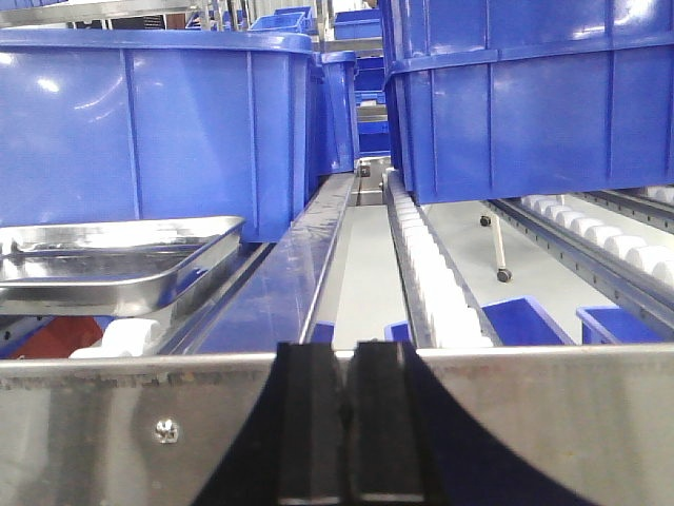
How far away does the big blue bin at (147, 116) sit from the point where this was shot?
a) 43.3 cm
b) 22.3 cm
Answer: a
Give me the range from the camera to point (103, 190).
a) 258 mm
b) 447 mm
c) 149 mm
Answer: b
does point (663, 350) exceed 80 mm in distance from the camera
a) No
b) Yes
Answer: b
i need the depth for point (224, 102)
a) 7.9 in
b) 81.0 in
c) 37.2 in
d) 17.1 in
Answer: d
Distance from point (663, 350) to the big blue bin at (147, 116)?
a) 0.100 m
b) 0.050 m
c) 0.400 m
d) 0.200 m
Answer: c
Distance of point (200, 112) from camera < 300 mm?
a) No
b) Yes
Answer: a
